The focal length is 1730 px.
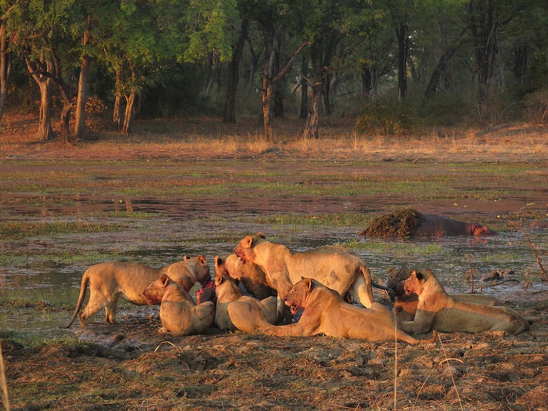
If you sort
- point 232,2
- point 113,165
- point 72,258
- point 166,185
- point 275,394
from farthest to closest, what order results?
1. point 232,2
2. point 113,165
3. point 166,185
4. point 72,258
5. point 275,394

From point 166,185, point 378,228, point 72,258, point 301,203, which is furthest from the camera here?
point 166,185

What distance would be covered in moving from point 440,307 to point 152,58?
61361mm

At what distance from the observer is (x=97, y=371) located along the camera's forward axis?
1207 cm

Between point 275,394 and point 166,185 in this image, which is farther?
point 166,185

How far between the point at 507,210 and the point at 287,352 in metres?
22.5

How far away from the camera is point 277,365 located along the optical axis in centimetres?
1216

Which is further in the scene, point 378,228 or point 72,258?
point 378,228

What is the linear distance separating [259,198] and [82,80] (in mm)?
37516

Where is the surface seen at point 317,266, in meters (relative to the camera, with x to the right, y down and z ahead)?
(0.41, 0.57, 16.20)

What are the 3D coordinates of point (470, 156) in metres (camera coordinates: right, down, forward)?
(7.65, -1.89, 67.50)

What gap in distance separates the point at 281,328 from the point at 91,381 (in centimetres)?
326

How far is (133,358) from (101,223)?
1728cm

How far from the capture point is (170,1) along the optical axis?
7231 centimetres

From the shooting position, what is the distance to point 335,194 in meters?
41.3

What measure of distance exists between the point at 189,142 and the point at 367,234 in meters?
50.5

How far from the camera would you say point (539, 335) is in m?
14.4

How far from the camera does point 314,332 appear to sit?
47.1 feet

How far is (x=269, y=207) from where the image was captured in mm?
35812

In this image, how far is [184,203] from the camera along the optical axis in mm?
37719

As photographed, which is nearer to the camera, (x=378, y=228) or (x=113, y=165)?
(x=378, y=228)

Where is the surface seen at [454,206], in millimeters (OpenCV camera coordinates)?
(3810, 16, 36469)

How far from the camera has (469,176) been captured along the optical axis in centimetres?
5266
